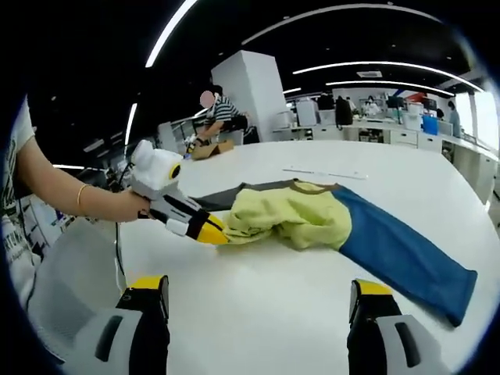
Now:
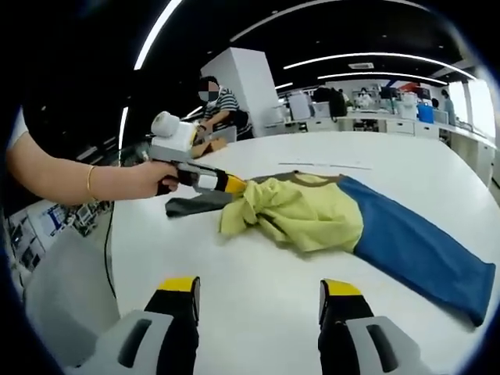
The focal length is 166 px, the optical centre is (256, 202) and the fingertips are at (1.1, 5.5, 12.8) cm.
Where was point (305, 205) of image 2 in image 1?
[301, 209]
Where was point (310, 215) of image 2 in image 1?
[305, 218]
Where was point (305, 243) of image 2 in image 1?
[299, 242]
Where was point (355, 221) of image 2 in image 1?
[345, 225]
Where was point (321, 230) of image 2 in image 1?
[313, 231]
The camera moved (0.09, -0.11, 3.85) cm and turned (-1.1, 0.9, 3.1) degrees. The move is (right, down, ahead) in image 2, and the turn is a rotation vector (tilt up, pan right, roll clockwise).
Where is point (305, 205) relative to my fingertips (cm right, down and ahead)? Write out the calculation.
Same point in image 1: (301, 209)
Lens distortion: small
Without the rotation = (301, 209) rotated by (1.1, -0.9, -3.1) degrees = (298, 203)
Disparity in x = 298 − 305 = -7 px, too small to triangulate
Estimated depth ≈ 23.2 cm
Right of the camera ≈ 7.0 cm
Down from the camera ≈ 0.4 cm
Offset = (right, down, depth) − fingertips = (7.0, 0.4, 23.2) − (1.1, 5.5, 12.8) = (5.9, -5.1, 10.4) cm
If I closed now, would that point be between the fingertips? no
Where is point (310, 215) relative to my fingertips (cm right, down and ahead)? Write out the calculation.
Same point in image 1: (305, 218)
Lens distortion: small
Without the rotation = (305, 218) rotated by (1.1, -0.9, -3.1) degrees = (303, 212)
Disparity in x = 303 − 310 = -7 px, too small to triangulate
Estimated depth ≈ 21.5 cm
Right of the camera ≈ 7.3 cm
Down from the camera ≈ 1.8 cm
Offset = (right, down, depth) − fingertips = (7.3, 1.8, 21.5) − (1.1, 5.5, 12.8) = (6.2, -3.7, 8.7) cm
If I closed now, would that point be between the fingertips? no
